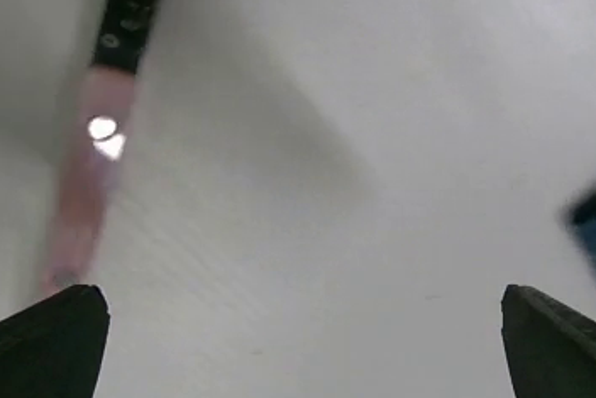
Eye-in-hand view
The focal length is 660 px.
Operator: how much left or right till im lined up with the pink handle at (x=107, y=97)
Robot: Just about 4.3 centimetres to the left.
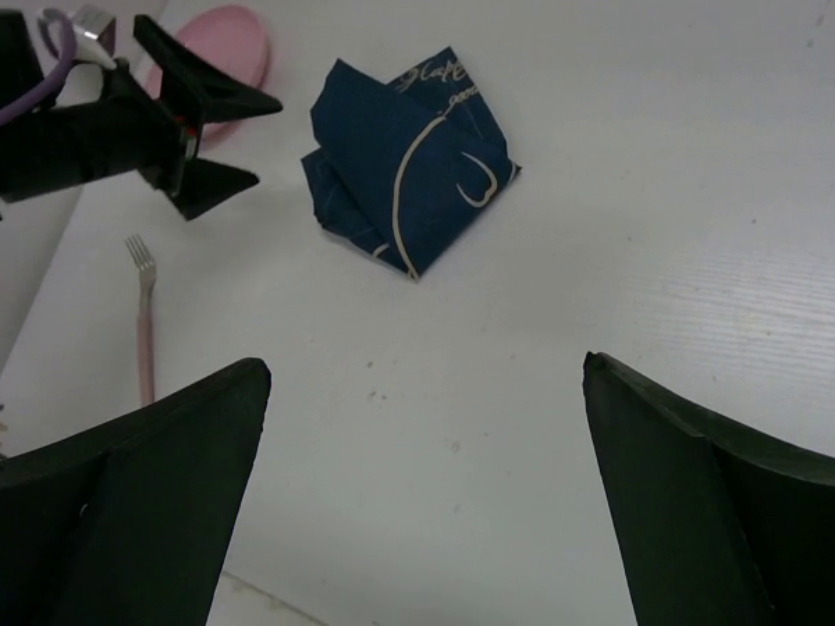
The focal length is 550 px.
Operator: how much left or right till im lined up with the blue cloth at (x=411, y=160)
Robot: Just about 2.1 centimetres to the left.
